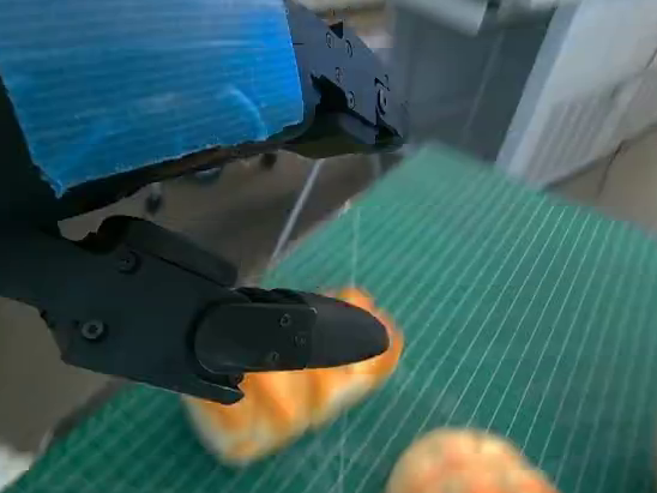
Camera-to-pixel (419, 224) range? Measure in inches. 14.9 inches
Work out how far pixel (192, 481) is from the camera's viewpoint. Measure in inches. 8.2 inches
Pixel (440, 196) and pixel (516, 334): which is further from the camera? pixel (440, 196)
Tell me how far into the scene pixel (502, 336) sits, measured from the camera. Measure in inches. 11.9 inches
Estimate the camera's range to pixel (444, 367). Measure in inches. 11.0 inches
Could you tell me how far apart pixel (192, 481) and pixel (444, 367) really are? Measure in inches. 6.0 inches
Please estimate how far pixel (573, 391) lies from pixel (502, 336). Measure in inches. 2.0 inches
